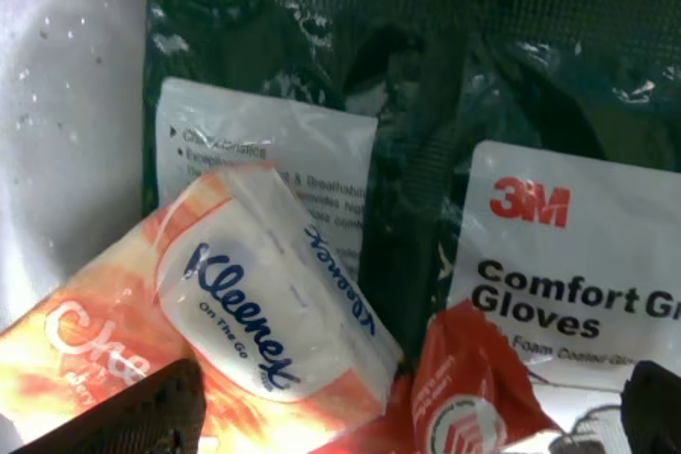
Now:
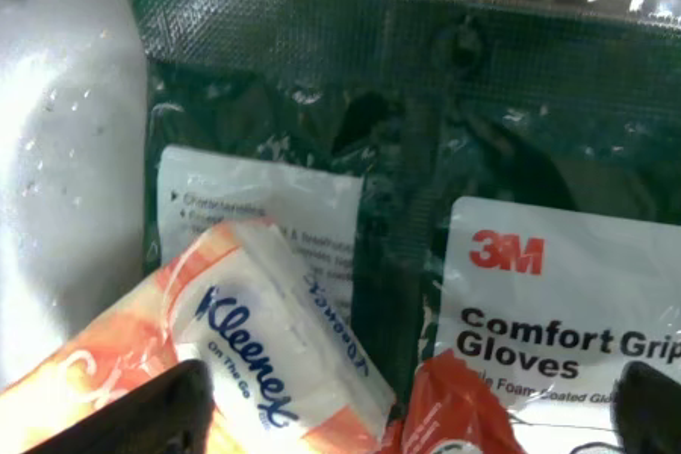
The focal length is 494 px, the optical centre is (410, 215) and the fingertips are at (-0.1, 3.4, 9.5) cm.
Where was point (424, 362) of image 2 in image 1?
[438, 314]
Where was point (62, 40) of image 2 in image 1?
out of view
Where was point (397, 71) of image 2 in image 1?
[419, 1]
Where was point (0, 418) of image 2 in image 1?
out of view
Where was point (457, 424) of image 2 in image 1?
[471, 380]
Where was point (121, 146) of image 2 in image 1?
[121, 77]
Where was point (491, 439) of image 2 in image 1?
[505, 397]
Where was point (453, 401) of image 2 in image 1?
[467, 356]
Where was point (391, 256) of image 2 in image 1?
[405, 203]
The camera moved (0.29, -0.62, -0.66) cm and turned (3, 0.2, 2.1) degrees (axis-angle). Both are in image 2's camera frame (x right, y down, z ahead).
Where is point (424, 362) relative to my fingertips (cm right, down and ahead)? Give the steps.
In image 1: (438, 314)
Lens distortion: small
Corrected for the turn = (438, 314) rotated by (-3, -0.2, -2.1) degrees = (441, 340)
Parallax in y = 340 - 362 = -22 px
Pixels from centre = 340 - 215 = 125 px
Depth = (focal length * move down - pixels from centre * move ahead) / parallax = (494 * (-0.62) - 125 * (-0.66)) / (-22) = (-306.28 - (-82.5)) / (-22) = -223.78 / (-22) = 10.2 cm
Right of the camera = (x - centre x) * depth / focal length = (424 - 410) * 10.2 / 494 = 0.3 cm
Down from the camera = (y - centre y) * depth / focal length = (362 - 215) * 10.2 / 494 = 3.0 cm
Offset = (right, down, depth) - fingertips = (0.3, 3.0, 10.2) - (-0.1, 3.4, 9.5) = (0.4, -0.4, 0.7) cm
If I closed now, would that point be between the fingertips? maybe
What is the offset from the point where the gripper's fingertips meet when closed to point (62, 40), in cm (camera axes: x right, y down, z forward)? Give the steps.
In image 1: out of view, so can't triangulate
Depth by eye ~ 11.4 cm
Right of the camera ~ -8.2 cm
Down from the camera ~ -4.1 cm
Offset = (right, down, depth) - fingertips = (-8.2, -4.1, 11.4) - (-0.1, 3.4, 9.5) = (-8.1, -7.5, 1.9) cm
If I closed now, would that point be between the fingertips? no
